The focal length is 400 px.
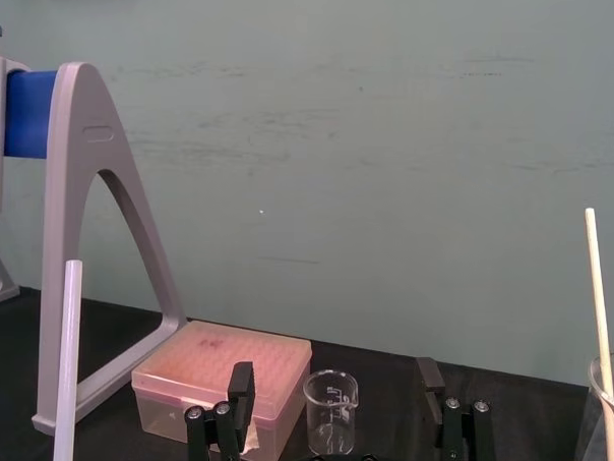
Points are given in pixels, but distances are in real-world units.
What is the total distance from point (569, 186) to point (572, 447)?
0.384m

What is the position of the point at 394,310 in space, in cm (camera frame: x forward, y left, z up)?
(68.8, -15.2, -13.8)

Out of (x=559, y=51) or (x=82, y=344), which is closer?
(x=82, y=344)

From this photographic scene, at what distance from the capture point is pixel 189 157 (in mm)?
726

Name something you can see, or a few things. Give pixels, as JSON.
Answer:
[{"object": "rod", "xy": [68, 358]}]

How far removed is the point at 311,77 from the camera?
619mm

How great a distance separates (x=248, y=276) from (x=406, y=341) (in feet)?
1.017

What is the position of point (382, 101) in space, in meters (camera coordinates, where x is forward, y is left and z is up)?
(0.597, -0.113, 0.193)

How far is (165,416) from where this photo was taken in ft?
0.963

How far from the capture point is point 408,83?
579 millimetres

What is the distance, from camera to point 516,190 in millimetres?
573

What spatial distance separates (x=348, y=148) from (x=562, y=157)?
302 millimetres

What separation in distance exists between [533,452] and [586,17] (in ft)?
1.672

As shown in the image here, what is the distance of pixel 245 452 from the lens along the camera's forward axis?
0.275 meters

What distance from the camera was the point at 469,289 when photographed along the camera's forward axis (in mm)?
636

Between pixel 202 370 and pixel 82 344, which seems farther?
pixel 82 344

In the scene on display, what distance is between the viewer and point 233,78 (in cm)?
65.8
